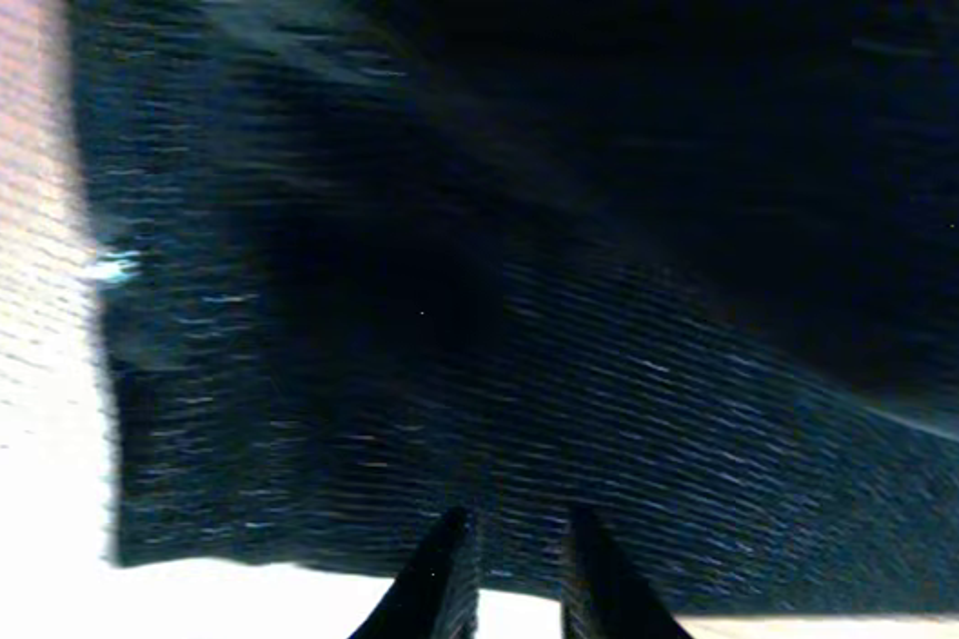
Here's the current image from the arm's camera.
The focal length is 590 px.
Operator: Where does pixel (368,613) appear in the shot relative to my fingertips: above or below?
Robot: below
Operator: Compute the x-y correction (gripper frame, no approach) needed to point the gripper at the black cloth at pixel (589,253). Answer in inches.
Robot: right: 0.9, up: 0.9
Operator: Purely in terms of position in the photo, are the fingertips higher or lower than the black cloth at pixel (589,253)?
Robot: lower
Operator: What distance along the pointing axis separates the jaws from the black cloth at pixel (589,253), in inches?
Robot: 3.0
